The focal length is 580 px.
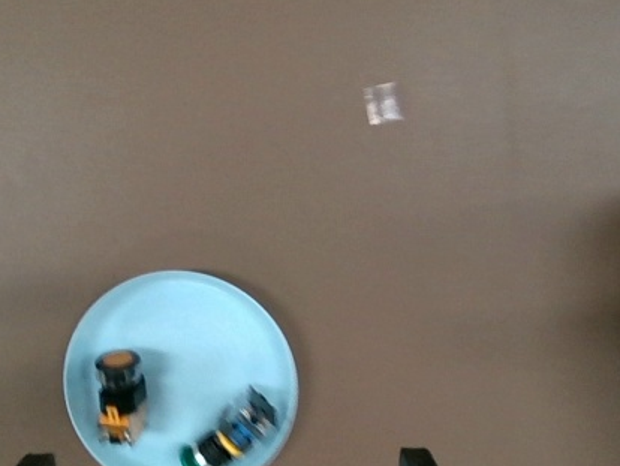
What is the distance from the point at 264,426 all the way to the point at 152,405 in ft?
0.316

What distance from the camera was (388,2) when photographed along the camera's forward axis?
0.443 metres

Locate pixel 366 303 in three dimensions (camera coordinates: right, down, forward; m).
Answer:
(0.044, 0.056, 0.463)

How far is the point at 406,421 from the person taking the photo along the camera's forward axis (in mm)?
472

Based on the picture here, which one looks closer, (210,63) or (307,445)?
(210,63)

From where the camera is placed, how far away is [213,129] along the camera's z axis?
447mm

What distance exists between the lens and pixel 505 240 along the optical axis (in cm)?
46.2

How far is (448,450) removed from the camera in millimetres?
476

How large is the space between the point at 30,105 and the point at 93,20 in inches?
3.25

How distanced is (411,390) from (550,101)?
0.248m

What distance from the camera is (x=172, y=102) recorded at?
44.4cm

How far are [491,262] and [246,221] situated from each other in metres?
0.195

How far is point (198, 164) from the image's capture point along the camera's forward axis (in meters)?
0.449

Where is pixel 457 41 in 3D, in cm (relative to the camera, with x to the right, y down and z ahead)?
(11.0, -14.4, 44.8)

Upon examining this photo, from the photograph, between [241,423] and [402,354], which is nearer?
[241,423]

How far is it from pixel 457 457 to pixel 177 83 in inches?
14.70

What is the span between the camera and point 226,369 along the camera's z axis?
46.2cm

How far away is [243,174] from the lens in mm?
451

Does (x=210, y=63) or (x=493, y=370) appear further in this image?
(x=493, y=370)

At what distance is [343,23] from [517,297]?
9.89 inches

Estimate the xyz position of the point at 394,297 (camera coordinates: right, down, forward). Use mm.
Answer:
(66, 51, 463)
